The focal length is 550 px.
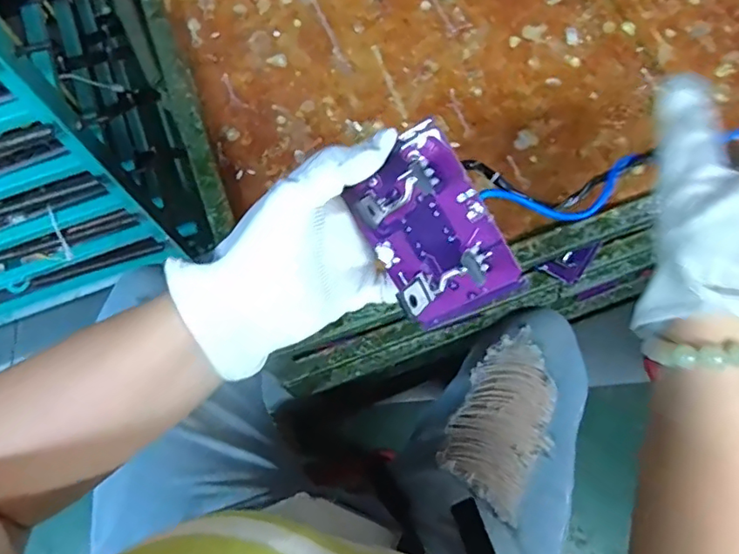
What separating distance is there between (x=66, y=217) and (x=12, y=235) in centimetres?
8.9

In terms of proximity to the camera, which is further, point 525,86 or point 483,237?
point 525,86

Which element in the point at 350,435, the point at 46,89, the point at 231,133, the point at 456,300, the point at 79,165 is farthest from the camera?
the point at 350,435

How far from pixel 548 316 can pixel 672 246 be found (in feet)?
1.301

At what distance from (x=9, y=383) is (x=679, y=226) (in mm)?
365

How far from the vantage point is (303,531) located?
28.0 cm

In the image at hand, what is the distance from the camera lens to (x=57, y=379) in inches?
11.41

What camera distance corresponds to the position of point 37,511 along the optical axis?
0.307 metres

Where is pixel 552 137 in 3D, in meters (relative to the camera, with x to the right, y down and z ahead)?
(0.168, -0.128, 0.504)

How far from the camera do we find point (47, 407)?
0.948 feet

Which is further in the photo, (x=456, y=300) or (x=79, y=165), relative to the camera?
(x=79, y=165)

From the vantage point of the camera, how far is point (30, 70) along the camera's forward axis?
21.44 inches

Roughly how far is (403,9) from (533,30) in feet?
0.428

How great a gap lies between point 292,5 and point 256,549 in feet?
1.629

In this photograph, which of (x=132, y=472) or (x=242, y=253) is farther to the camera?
(x=132, y=472)

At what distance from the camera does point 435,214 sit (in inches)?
11.39

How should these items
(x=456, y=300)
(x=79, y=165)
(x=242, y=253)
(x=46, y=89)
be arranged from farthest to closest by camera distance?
(x=79, y=165)
(x=46, y=89)
(x=456, y=300)
(x=242, y=253)

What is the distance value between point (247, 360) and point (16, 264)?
0.856 meters

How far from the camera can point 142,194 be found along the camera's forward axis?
87.8 cm

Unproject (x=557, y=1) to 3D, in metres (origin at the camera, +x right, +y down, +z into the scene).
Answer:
(0.188, -0.277, 0.552)

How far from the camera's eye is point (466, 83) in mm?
522

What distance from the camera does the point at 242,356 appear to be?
0.286 metres

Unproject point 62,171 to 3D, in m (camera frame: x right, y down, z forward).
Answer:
(-0.426, -0.147, 0.764)
